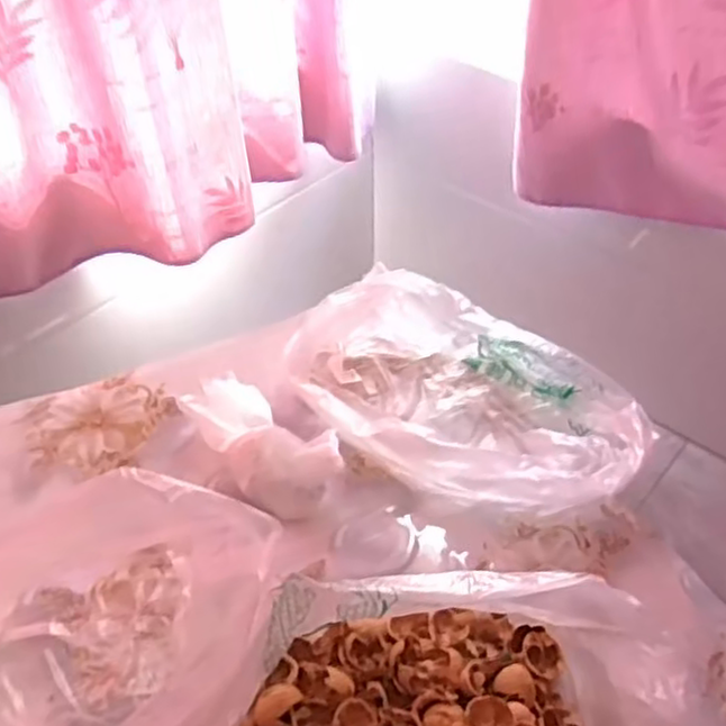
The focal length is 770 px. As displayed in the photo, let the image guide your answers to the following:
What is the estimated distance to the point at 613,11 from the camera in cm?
113.2

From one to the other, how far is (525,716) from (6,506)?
45.4cm

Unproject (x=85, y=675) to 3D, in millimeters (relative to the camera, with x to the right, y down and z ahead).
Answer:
(-197, 224, 546)

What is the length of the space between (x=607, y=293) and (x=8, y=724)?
4.079 feet

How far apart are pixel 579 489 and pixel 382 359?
258 millimetres

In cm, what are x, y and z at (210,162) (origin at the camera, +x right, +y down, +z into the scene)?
(-20.5, -27.0, 112.1)

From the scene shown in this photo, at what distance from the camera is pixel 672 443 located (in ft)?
4.610

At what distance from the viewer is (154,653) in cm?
55.4

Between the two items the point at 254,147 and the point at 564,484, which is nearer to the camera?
the point at 564,484

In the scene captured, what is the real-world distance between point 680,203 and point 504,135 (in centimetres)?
37.7

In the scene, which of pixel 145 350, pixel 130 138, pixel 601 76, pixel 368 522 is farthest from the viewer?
pixel 145 350

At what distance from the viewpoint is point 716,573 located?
1198 millimetres

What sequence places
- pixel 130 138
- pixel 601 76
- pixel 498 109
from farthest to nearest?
pixel 498 109
pixel 601 76
pixel 130 138

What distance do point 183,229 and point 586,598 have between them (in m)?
0.800

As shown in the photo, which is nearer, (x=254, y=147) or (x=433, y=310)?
(x=433, y=310)

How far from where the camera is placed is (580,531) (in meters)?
0.626

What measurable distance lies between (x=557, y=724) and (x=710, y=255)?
1.019 metres

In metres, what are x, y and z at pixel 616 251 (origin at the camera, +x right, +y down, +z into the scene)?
(0.468, -0.203, 1.414)

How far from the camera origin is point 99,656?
55.6 cm

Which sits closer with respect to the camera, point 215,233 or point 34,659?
point 34,659

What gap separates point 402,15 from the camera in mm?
1512

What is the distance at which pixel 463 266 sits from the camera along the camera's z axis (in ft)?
5.374

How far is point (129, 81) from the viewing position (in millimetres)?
979
